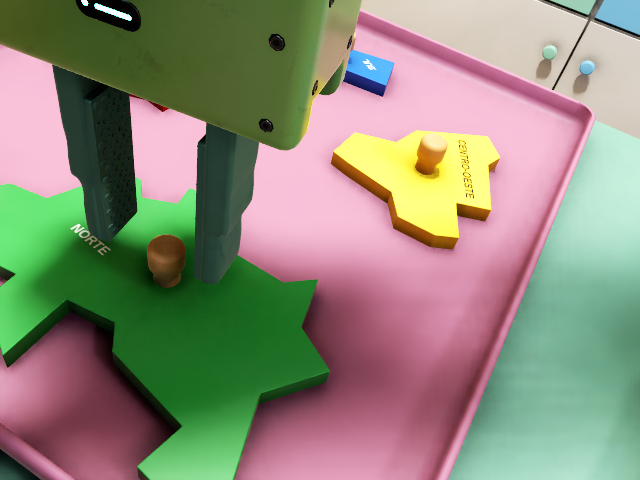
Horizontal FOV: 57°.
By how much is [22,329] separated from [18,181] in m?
0.102

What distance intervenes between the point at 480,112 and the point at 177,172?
229 millimetres

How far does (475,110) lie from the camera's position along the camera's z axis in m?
0.430

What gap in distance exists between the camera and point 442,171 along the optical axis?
35.6 cm

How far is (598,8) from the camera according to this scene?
1144 mm

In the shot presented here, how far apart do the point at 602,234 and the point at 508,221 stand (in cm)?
6.4

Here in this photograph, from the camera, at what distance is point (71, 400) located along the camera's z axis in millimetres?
230

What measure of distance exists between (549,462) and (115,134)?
223 mm

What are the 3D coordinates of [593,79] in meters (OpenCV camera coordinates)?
(0.565, -0.332, 1.208)

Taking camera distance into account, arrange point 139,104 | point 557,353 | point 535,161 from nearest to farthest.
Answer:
point 557,353 < point 139,104 < point 535,161

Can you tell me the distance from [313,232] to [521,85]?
0.233 metres

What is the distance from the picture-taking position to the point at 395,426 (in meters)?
0.246

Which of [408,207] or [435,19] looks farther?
[435,19]

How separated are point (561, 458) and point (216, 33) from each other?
0.224 meters

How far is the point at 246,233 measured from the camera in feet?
1.006

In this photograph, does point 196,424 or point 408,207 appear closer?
point 196,424

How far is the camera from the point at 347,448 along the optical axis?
236 millimetres

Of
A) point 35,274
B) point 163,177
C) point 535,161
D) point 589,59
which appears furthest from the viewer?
point 589,59

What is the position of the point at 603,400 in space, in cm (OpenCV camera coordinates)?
(13.5, 7.6, 27.8)

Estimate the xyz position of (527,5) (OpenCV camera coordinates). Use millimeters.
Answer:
(422, -477, 1188)

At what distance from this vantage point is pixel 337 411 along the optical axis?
0.807 feet

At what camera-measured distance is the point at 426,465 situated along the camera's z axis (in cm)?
23.5

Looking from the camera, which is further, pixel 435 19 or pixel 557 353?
pixel 435 19
